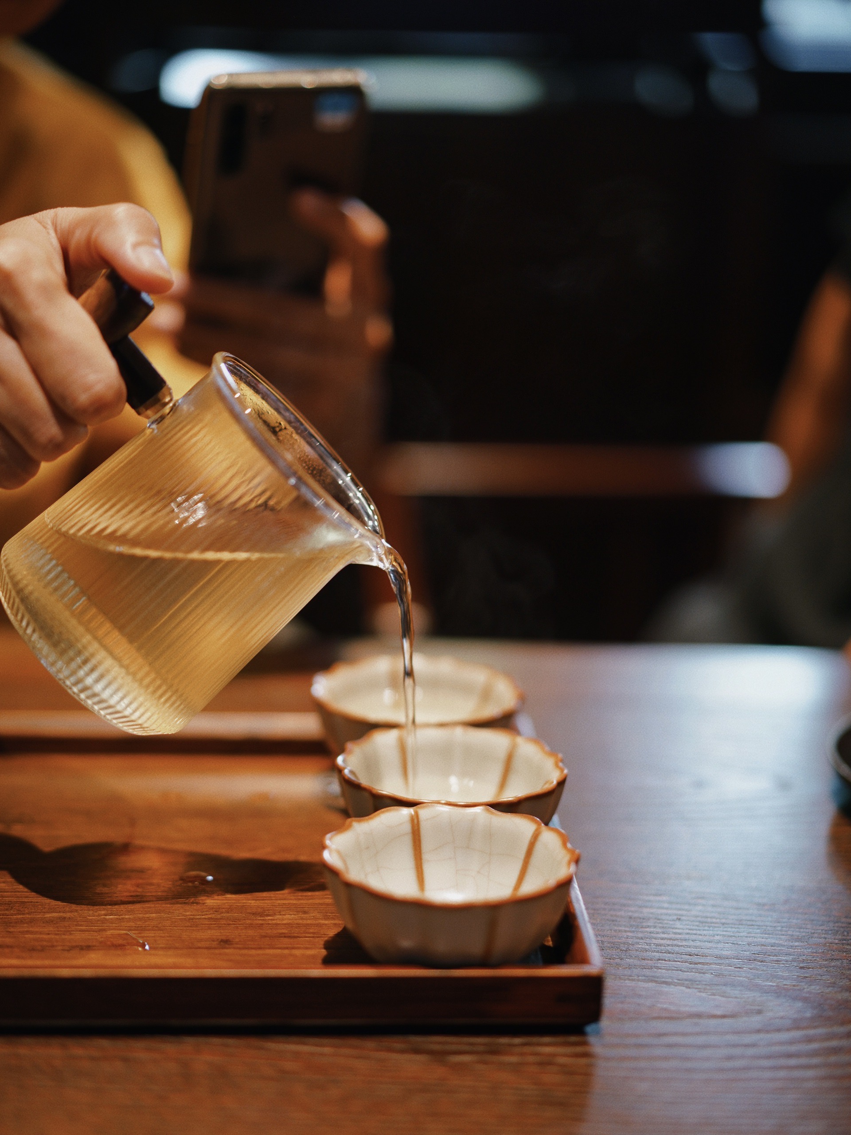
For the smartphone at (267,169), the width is 3.1 inches.
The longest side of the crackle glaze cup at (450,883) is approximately 2.7 inches.
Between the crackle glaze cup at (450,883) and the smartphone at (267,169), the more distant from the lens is the smartphone.
